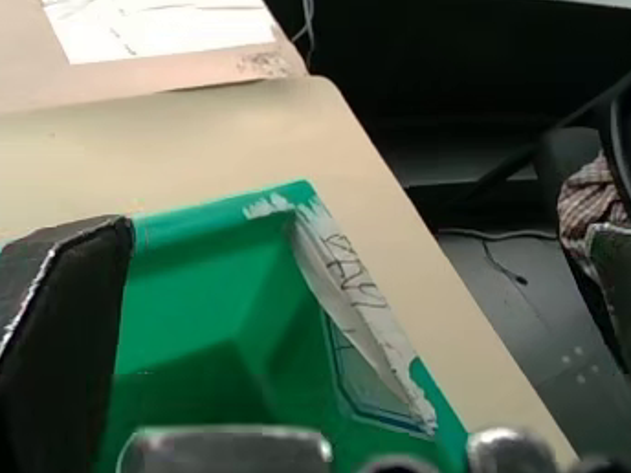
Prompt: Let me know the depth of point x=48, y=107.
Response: Approximately 32.0 centimeters.

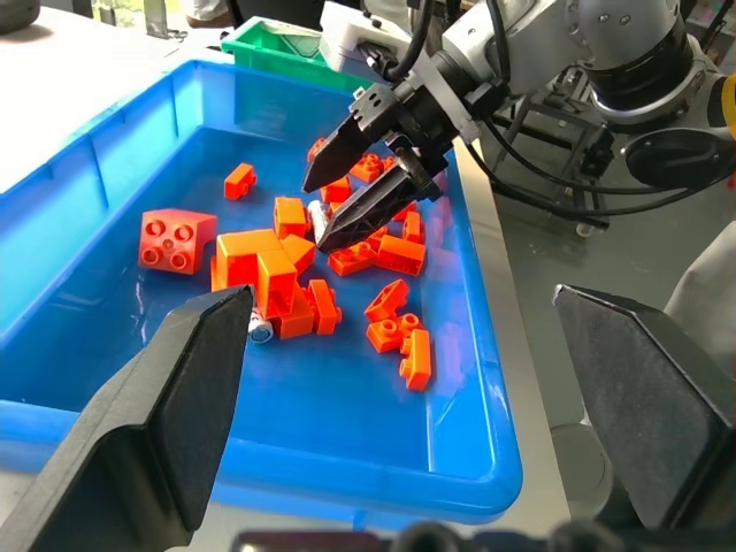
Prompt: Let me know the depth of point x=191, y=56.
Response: Approximately 39.8 centimeters.

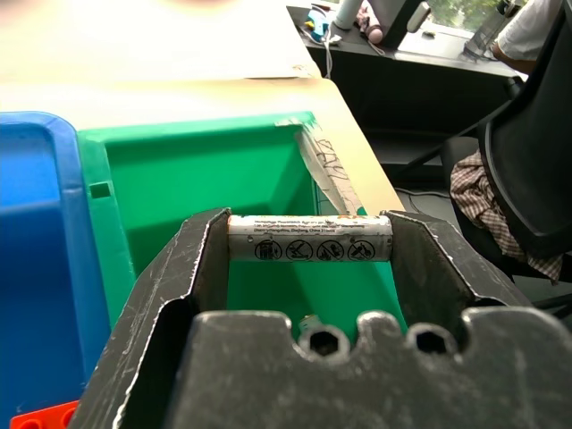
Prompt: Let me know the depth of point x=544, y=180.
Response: Approximately 85.4 centimeters.

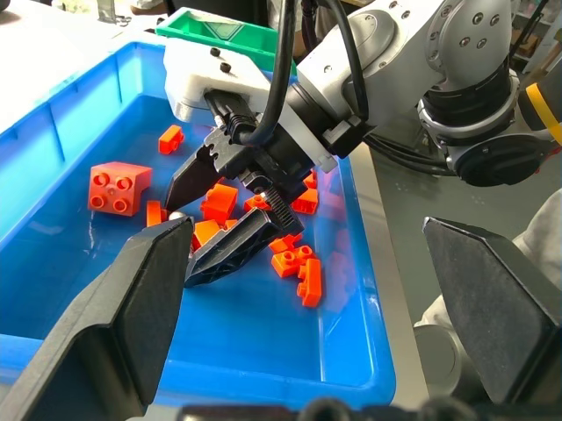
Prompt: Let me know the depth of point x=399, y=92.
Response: Approximately 19.2 centimeters.

